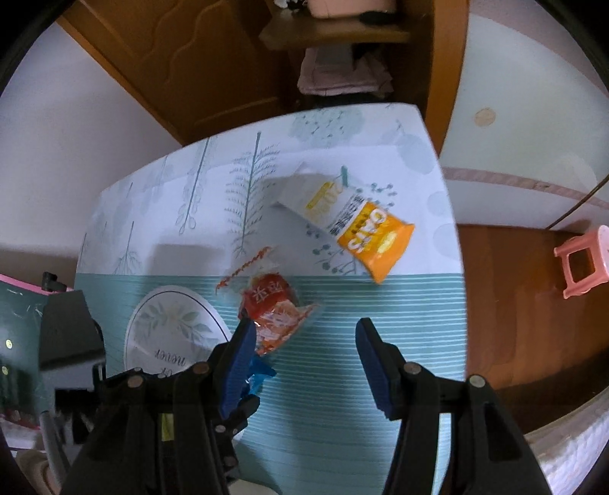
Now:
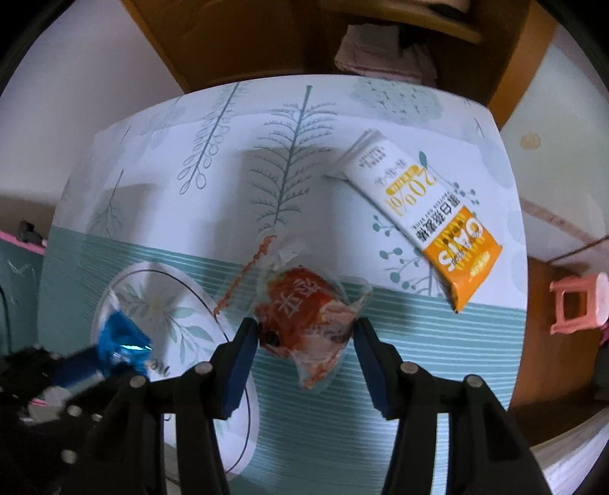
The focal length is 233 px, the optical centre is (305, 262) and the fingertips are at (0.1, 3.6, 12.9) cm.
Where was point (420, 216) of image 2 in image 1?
[333, 218]
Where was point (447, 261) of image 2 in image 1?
[356, 246]
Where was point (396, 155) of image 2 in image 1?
[313, 179]
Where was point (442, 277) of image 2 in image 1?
[359, 259]
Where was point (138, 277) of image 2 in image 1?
[157, 298]
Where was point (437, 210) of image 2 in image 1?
[346, 210]
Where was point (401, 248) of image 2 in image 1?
[329, 244]
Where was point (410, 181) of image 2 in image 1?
[324, 195]
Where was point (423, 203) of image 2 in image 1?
[335, 208]
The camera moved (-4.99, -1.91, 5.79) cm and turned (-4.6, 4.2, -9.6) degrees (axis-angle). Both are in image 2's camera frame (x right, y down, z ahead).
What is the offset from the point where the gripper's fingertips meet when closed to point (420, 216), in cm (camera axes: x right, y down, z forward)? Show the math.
Same point in image 1: (333, 218)
Lens distortion: too large to triangulate
Estimated depth ~ 11.8 cm
Right of the camera ~ 6.5 cm
Down from the camera ~ -2.6 cm
From the fingertips = (right, down, depth) - fingertips = (6.5, -2.6, 11.8) - (0.1, 3.6, 12.9) = (6.4, -6.2, -1.1) cm
If I closed now, would that point be between the fingertips? no
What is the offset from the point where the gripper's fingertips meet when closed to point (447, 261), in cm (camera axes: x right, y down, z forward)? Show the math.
Same point in image 1: (356, 246)
Lens distortion: too large to triangulate
Estimated depth ~ 11.0 cm
Right of the camera ~ 7.7 cm
Down from the camera ~ -0.1 cm
From the fingertips = (right, down, depth) - fingertips = (7.7, -0.1, 11.0) - (0.1, 3.6, 12.9) = (7.6, -3.7, -1.9) cm
If I closed now, would that point be between the fingertips? no
